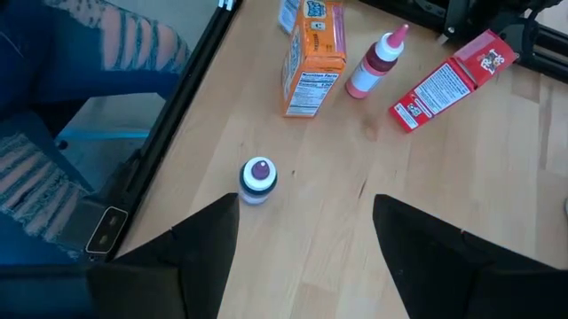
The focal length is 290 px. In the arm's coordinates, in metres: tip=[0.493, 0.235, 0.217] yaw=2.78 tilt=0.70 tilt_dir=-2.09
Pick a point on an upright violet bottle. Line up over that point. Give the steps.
Upright violet bottle: pixel (258, 178)
Spot straight below the gripper: (266, 239)
Error right in the picture ≈ -0.015 m
Error up in the picture ≈ 0.043 m
Picture right, in the arm's axes = (cos(yaw), sin(yaw)) = (cos(2.78), sin(2.78)) = (-0.935, 0.354)
Picture up, in the arm's axes = (-sin(yaw), cos(yaw)) = (-0.354, -0.935)
Move = error right × picture right + error up × picture up = -0.015 × (-0.935, 0.354) + 0.043 × (-0.354, -0.935) = (-0.001, -0.046) m
Target = tip + move = (0.493, 0.235) + (-0.001, -0.046) = (0.492, 0.189) m
Distance to move = √((-0.001)² + (-0.046)²) = 0.046 m
Lined up already (within 0.02 m)? 0.046 ≥ 0.02, so no
